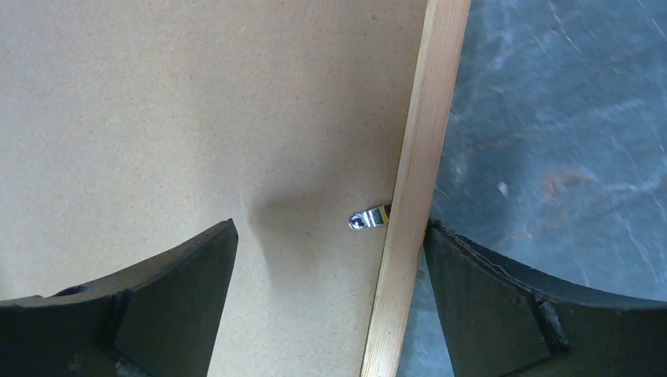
How far forward until the jaws are level with the small metal clip at column 371, row 217, in cm?
Answer:
Roughly 0.9 cm
How far back from the lens is the board at column 200, row 113, in cm?
Answer:
Roughly 17.4 cm
Which way is the small metal clip at column 371, row 217, left or right of the gripper jaws?
Answer:
Right
